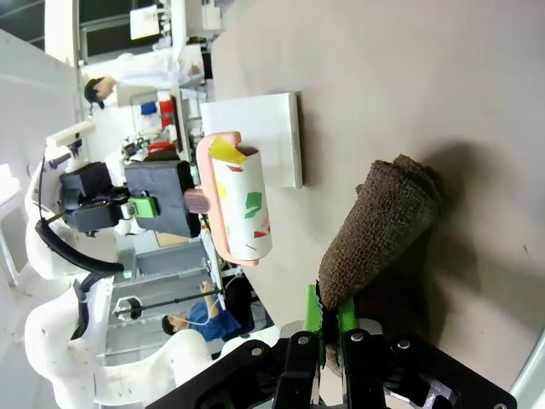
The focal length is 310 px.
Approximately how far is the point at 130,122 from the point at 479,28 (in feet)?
19.41

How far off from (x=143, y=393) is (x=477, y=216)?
2.611 ft

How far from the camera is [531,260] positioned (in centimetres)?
11.0

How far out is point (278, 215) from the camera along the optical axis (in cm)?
45.9

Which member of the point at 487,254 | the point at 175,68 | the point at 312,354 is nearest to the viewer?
the point at 312,354

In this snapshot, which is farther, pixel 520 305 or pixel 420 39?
pixel 420 39

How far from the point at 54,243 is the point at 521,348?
1.477ft

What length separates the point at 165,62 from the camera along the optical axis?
1765 mm

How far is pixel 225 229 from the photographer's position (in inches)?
11.16

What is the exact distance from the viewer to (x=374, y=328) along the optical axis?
0.11 meters

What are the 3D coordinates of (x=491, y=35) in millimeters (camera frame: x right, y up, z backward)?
(107, 85, -102)

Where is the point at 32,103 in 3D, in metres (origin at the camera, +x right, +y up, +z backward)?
(-2.874, 1.349, -2.851)

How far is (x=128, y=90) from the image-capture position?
16.304 feet

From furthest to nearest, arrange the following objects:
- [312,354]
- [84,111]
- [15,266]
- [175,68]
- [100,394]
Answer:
[84,111], [15,266], [175,68], [100,394], [312,354]

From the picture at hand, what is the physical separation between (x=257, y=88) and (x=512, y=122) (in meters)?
0.37

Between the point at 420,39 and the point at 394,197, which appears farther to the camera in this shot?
the point at 420,39

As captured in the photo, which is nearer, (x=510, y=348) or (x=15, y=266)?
(x=510, y=348)

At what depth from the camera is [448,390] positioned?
0.07 metres

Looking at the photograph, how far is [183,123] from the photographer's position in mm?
1832

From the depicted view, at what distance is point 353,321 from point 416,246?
0.357 ft

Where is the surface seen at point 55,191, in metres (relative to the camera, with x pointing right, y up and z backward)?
(-0.288, 0.031, -0.354)

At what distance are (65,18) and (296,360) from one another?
630.4 centimetres

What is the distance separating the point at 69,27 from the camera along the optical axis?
3.99 metres
